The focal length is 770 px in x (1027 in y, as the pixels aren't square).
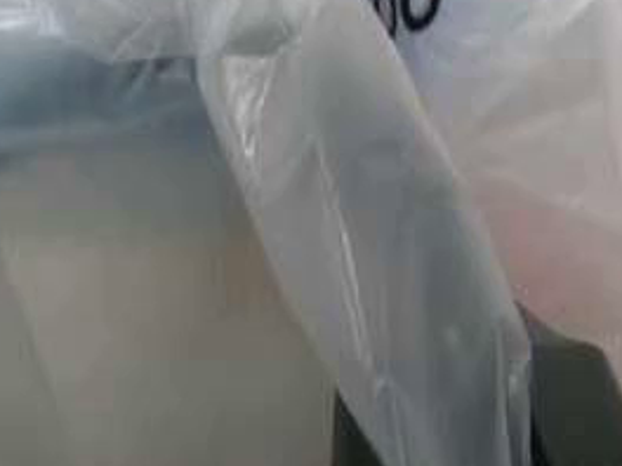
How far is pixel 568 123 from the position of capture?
344mm

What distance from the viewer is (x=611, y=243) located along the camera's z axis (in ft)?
1.148

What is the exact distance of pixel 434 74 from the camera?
1.172ft

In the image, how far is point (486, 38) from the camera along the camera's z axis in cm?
34.7

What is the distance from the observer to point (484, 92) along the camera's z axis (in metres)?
0.353

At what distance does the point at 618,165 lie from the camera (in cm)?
34.3

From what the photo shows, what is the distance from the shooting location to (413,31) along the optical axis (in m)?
0.357
